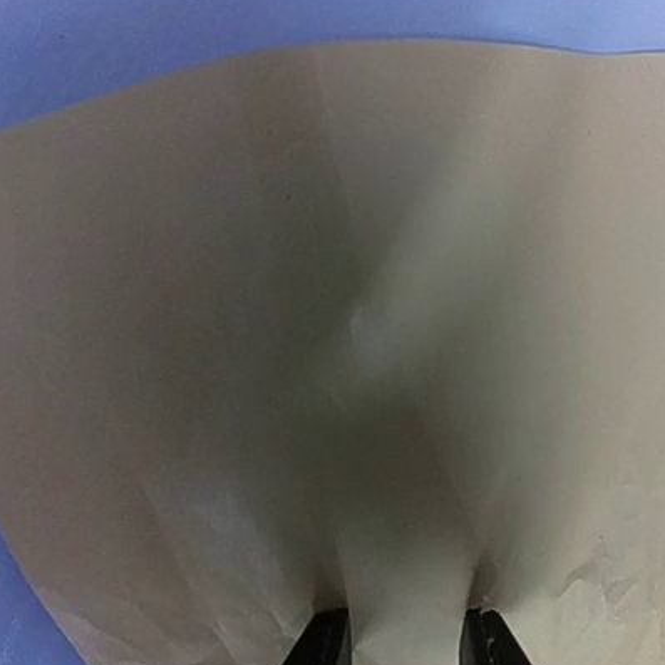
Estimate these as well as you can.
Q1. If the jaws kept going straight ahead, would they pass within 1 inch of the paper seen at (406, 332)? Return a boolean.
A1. False

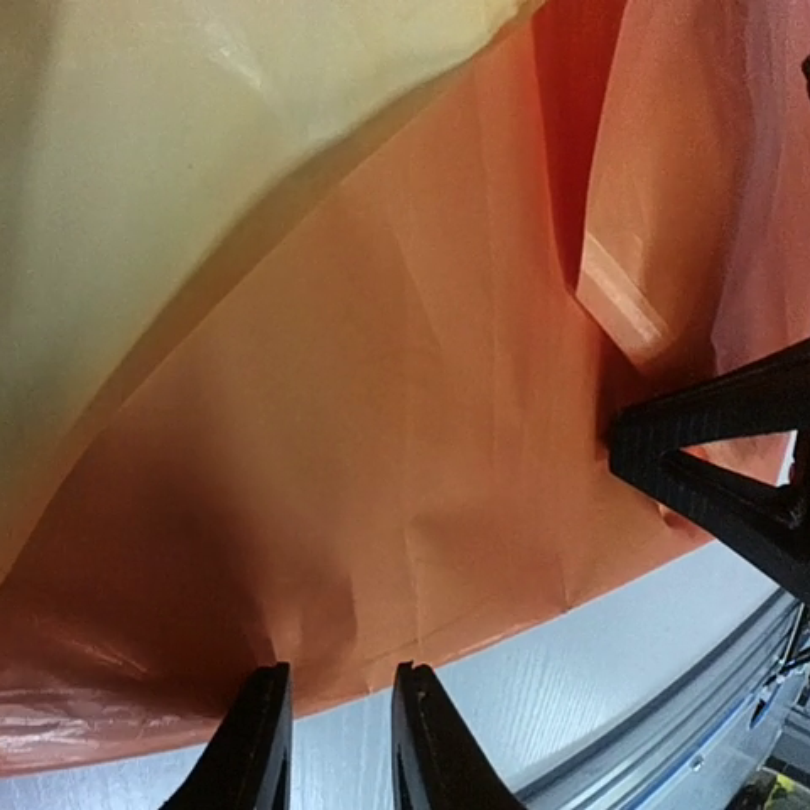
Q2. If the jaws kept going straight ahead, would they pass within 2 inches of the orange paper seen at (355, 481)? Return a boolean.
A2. True

